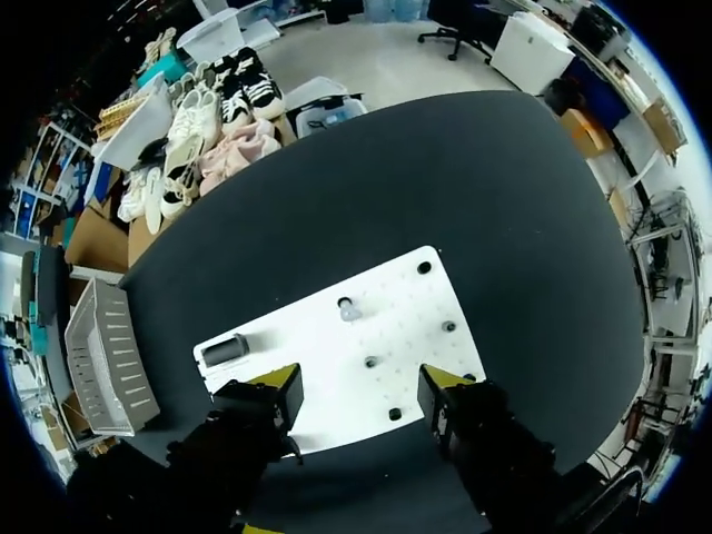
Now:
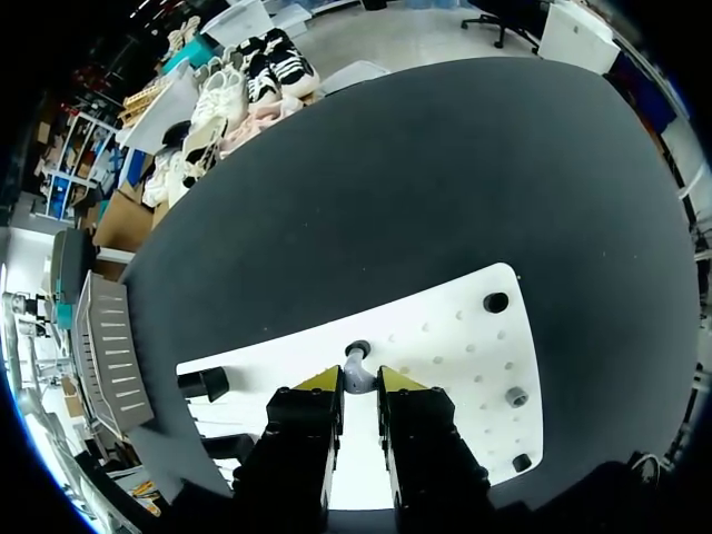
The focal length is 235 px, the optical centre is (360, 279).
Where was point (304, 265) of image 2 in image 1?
[302, 255]
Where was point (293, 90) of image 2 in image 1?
[264, 113]
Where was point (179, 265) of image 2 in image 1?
[192, 264]
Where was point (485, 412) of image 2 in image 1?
[430, 339]
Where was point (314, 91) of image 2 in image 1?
[281, 113]
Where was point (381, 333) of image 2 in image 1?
[356, 291]
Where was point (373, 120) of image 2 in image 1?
[343, 157]
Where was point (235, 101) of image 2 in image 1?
[209, 120]
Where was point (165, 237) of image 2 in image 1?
[173, 243]
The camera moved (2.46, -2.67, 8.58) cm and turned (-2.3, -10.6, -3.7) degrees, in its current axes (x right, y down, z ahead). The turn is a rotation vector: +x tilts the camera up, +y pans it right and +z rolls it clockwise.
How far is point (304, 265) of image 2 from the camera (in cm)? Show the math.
Same point in image 1: (302, 255)
Lens distortion: small
Corrected for the turn = (302, 255) rotated by (2.3, 10.6, 3.7) degrees = (348, 244)
Shift in x = 348 − 304 = 44 px
Pixels from centre = 348 − 360 = -12 px
Depth = (focal length × move right − pixels from centre × move ahead) ÷ shift = (235 × 2.46 − (-12) × 8.58) ÷ 44 = (578.1 − (-102.96)) ÷ 44 = 681.06 ÷ 44 = 15.5 cm
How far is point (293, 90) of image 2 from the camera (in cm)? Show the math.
Same point in image 1: (264, 113)
Lens distortion: too large to triangulate
Depth ≈ 42.6 cm
